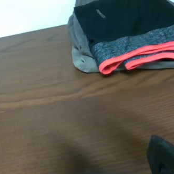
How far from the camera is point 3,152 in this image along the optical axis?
23.1 centimetres

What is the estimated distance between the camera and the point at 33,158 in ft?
0.730

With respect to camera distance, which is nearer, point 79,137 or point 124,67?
point 79,137

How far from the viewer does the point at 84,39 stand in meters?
0.353

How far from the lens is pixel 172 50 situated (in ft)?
1.012

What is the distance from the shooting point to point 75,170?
21.0 centimetres

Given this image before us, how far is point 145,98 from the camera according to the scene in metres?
0.293

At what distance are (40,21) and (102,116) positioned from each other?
1.349 ft

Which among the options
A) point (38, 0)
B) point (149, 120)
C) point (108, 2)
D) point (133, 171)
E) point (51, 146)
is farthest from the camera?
point (38, 0)

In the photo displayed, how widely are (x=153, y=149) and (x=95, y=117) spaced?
0.573 ft

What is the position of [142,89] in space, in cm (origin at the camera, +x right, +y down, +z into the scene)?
(9.3, 0.4, 30.9)

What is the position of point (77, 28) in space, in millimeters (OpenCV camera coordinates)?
(-24, -137, 397)

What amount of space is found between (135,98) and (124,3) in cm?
24.4

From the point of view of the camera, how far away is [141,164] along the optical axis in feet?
0.700

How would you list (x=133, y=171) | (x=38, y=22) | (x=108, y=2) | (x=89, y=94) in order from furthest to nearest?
(x=38, y=22) > (x=108, y=2) > (x=89, y=94) > (x=133, y=171)

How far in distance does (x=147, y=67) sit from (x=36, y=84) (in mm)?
219

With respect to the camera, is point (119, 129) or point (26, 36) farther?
point (26, 36)

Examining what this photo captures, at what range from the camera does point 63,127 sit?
0.259 m

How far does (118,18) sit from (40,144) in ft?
0.961

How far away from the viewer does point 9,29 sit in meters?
0.532

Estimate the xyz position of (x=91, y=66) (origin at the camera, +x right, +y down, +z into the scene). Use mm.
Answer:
(7, -40, 334)

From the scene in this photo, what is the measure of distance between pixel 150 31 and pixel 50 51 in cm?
23.9

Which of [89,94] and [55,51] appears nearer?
[89,94]
